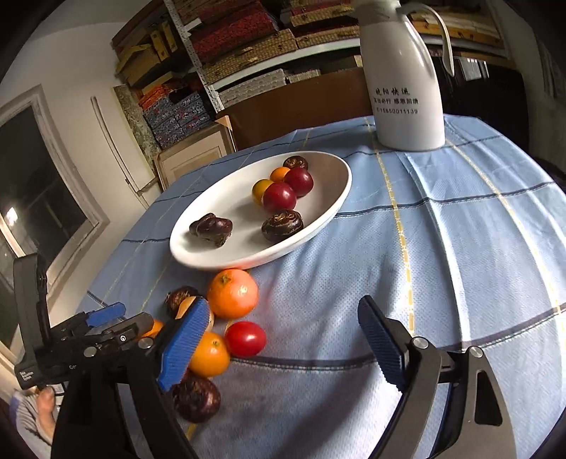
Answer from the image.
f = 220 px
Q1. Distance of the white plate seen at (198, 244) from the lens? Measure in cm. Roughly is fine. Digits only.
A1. 28

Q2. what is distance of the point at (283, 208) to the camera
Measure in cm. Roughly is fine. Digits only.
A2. 25

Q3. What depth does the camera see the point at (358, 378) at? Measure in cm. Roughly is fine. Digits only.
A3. 12

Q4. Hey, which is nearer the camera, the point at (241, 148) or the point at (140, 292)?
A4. point at (140, 292)

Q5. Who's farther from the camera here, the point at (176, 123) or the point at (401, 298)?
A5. point at (176, 123)

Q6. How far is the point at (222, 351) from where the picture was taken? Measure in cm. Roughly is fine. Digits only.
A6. 14

